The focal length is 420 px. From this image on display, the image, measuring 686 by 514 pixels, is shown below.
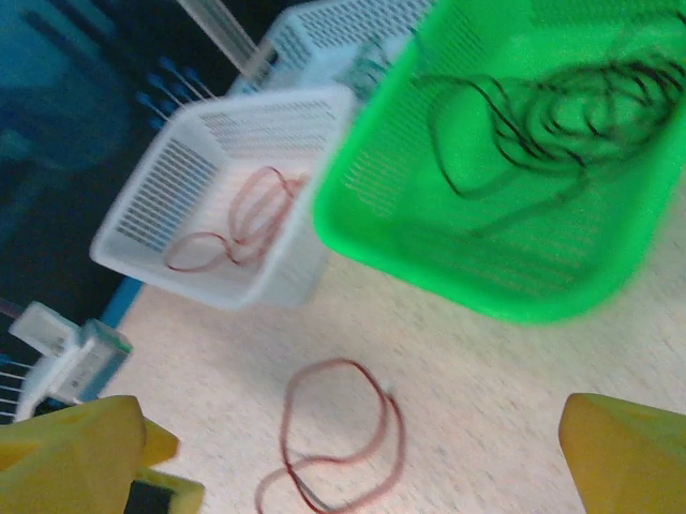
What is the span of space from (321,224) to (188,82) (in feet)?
1.697

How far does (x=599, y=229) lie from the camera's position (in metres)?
0.340

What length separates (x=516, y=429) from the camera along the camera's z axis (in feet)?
1.016

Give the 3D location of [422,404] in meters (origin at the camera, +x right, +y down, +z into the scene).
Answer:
(0.066, 0.121, 0.353)

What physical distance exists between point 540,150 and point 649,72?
10.9 cm

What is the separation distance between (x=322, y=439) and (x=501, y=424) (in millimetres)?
160

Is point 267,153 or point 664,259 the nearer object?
point 664,259

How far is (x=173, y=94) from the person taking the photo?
2.337 ft

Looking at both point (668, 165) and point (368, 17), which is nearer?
point (668, 165)

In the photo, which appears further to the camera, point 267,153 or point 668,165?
point 267,153

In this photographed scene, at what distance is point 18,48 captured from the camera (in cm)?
54.8

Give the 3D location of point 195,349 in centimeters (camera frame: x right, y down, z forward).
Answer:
(-18.8, 11.1, 52.7)

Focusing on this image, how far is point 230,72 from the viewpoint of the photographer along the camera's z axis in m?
0.786

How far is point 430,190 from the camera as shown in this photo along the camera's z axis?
1.464ft

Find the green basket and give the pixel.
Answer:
(429, 257)

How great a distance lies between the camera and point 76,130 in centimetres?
61.5

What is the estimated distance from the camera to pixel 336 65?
2.163ft
